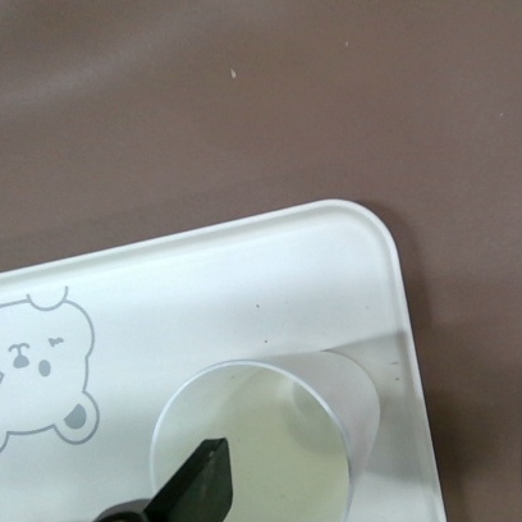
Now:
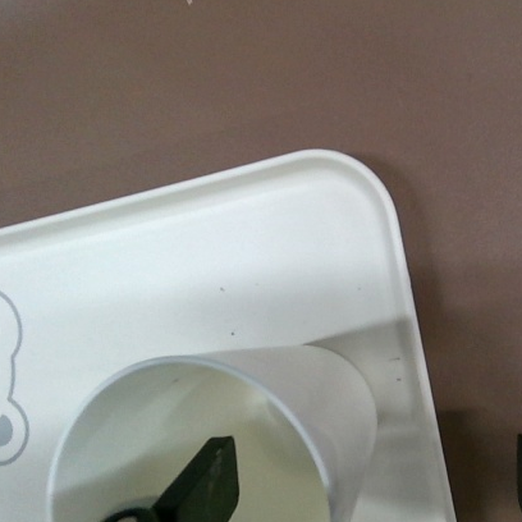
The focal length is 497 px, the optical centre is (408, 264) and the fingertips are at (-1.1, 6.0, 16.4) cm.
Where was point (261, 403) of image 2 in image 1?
[288, 396]
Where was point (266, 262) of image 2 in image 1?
[293, 286]
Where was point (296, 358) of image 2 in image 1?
[319, 362]
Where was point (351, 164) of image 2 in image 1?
[360, 211]
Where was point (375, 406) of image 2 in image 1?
[379, 402]
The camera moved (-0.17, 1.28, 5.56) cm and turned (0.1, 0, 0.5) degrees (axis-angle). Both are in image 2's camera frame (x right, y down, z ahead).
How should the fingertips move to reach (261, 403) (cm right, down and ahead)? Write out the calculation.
In image 1: (288, 396)
Lens distortion: small
Corrected for the turn = (288, 396) rotated by (-0.1, 0, -0.5) degrees = (289, 398)
Disparity in x = 289 − 261 = 28 px
Pixels from centre = 289 − 408 = -119 px
Depth = (focal length × move right − pixels from centre × move ahead) ÷ disparity = (497 × (-0.17) − (-119) × 5.56) ÷ 28 = (-84.49 − (-661.64)) ÷ 28 = 577.15 ÷ 28 = 20.6 cm
Right of the camera = (x − centre x) × depth ÷ focal length = (261 − 408) × 20.6 ÷ 497 = -6.1 cm
Down from the camera = (y − centre y) × depth ÷ focal length = (403 − 264) × 20.6 ÷ 497 = 5.8 cm
Offset = (right, down, depth) − fingertips = (-6.1, 5.8, 20.6) − (-1.1, 6.0, 16.4) = (-5.0, -0.2, 4.2) cm
Between the fingers? no
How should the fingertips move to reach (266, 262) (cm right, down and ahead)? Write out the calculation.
In image 1: (293, 286)
Lens distortion: small
Corrected for the turn = (293, 286) rotated by (-0.1, 0, -0.5) degrees = (293, 288)
Disparity in x = 293 − 266 = 27 px
Pixels from centre = 293 − 408 = -115 px
Depth = (focal length × move right − pixels from centre × move ahead) ÷ disparity = (497 × (-0.17) − (-115) × 5.56) ÷ 27 = (-84.49 − (-639.4)) ÷ 27 = 554.91 ÷ 27 = 20.6 cm
Right of the camera = (x − centre x) × depth ÷ focal length = (266 − 408) × 20.6 ÷ 497 = -5.9 cm
Down from the camera = (y − centre y) × depth ÷ focal length = (262 − 264) × 20.6 ÷ 497 = -0.1 cm
Offset = (right, down, depth) − fingertips = (-5.9, -0.1, 20.6) − (-1.1, 6.0, 16.4) = (-4.8, -6.1, 4.2) cm
Between the fingers? no
